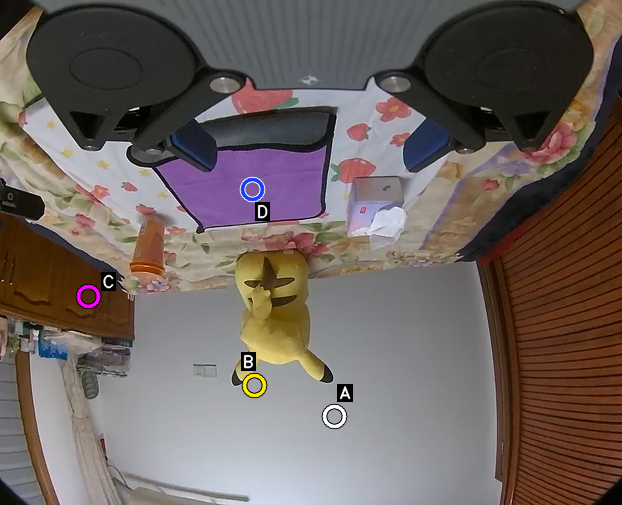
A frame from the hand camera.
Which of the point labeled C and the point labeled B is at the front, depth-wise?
The point labeled C
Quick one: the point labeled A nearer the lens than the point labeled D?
No
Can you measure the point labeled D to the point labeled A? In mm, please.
1614 mm
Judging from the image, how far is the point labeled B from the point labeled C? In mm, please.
1185 mm
